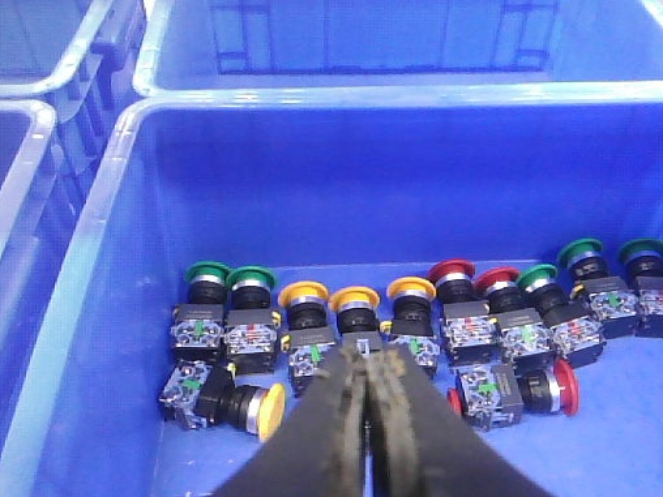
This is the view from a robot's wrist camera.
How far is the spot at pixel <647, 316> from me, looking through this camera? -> about 468 mm
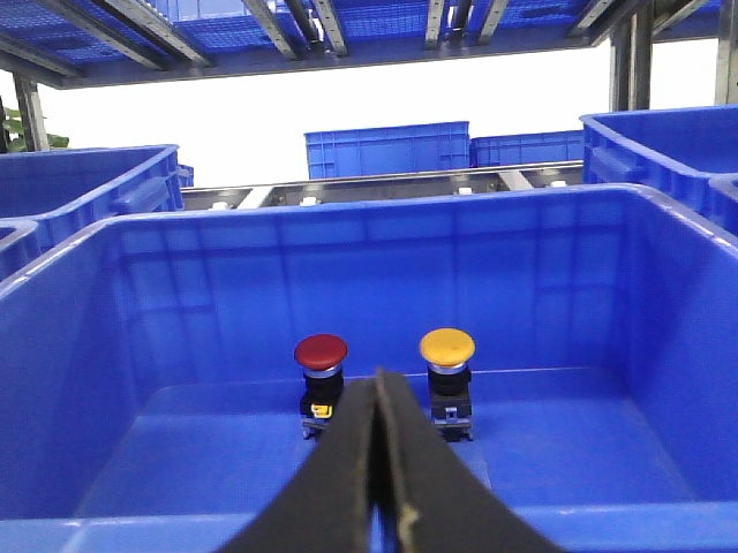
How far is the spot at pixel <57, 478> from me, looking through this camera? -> about 354 mm
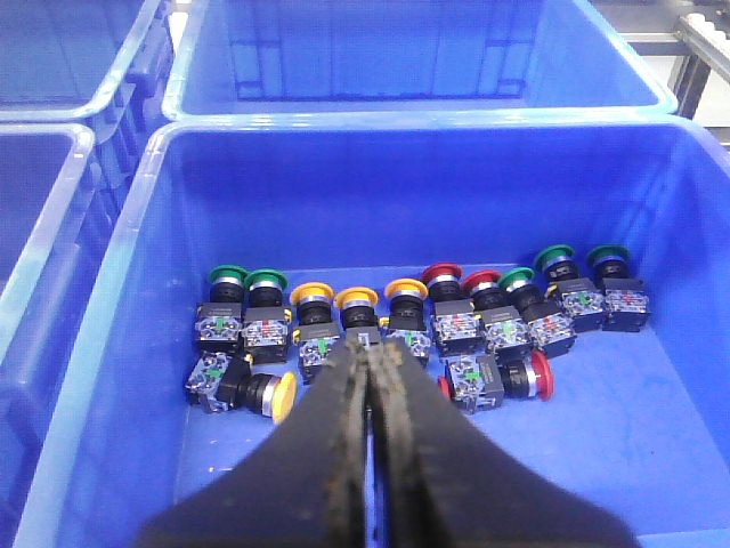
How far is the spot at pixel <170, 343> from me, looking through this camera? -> about 388 mm
